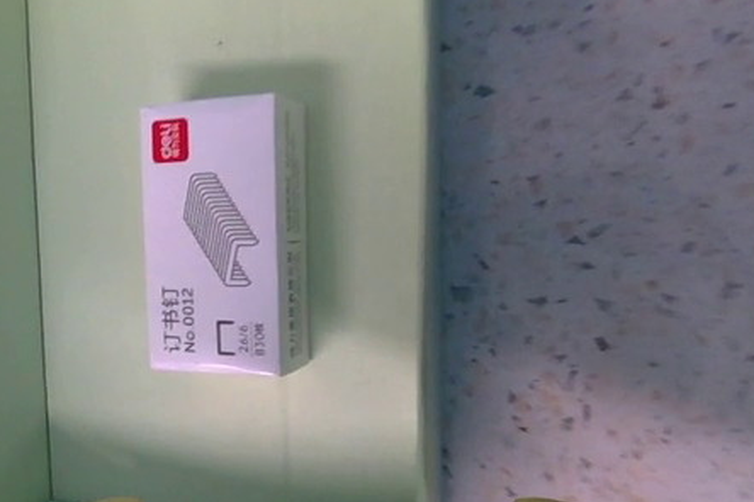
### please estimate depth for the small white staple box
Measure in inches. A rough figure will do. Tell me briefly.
I'd estimate 5 inches.

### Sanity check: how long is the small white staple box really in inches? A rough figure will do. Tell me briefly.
Best guess, 2 inches.

